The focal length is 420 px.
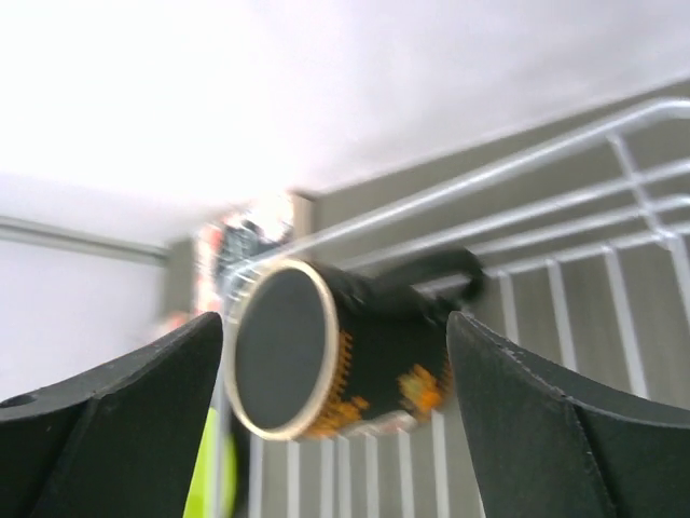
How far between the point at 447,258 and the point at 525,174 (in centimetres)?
10.6

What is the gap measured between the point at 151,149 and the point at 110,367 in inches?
13.02

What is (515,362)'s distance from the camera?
0.316ft

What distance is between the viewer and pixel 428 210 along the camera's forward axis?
342mm

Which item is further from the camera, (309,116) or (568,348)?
(309,116)

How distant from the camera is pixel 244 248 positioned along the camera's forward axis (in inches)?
19.21

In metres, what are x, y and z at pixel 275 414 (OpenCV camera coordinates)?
(-0.038, 0.082, 0.228)

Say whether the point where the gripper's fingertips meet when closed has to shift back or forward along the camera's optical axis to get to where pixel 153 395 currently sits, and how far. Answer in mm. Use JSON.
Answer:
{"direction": "back", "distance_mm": 55}

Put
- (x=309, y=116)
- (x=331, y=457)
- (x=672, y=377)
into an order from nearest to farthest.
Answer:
(x=672, y=377)
(x=309, y=116)
(x=331, y=457)

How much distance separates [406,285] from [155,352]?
0.144 meters

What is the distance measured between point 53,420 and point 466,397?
0.344ft

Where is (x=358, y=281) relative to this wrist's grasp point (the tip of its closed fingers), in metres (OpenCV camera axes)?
(0.011, -0.010, 0.076)

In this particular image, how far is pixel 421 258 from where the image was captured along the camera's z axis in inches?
9.06

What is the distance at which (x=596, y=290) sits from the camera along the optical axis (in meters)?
0.242

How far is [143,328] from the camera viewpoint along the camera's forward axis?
0.726 m

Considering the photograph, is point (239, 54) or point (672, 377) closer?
point (672, 377)

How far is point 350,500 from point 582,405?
32.2 centimetres

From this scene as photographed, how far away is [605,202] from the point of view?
0.813 feet

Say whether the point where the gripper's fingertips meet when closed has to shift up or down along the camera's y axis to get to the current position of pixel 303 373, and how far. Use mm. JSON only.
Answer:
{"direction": "down", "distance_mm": 38}

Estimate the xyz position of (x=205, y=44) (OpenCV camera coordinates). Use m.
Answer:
(-0.079, -0.123, 0.236)

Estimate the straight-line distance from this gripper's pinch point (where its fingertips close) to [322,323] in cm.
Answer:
6.8

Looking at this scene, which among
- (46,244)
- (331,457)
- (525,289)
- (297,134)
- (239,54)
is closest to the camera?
(239,54)

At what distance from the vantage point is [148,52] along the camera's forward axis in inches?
9.65

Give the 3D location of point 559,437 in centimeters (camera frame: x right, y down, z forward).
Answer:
(3.8, 3.1, 7.4)

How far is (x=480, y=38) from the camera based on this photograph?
0.720ft

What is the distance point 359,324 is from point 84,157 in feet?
1.112

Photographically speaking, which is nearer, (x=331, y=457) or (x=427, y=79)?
(x=427, y=79)
